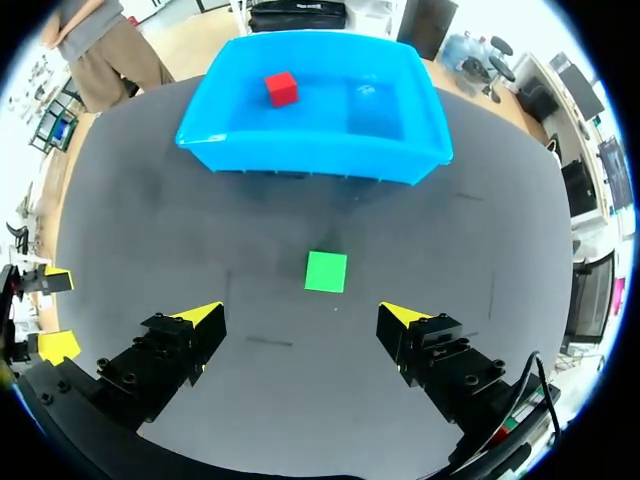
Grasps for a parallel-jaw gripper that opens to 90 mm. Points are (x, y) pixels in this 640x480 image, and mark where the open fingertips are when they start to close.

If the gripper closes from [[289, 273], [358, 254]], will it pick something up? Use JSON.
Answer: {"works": true}

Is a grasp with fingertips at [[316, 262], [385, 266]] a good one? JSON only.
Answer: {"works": false, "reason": "finger_hits_object"}

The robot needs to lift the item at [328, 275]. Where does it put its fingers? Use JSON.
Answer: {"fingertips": [[295, 268], [354, 273]]}

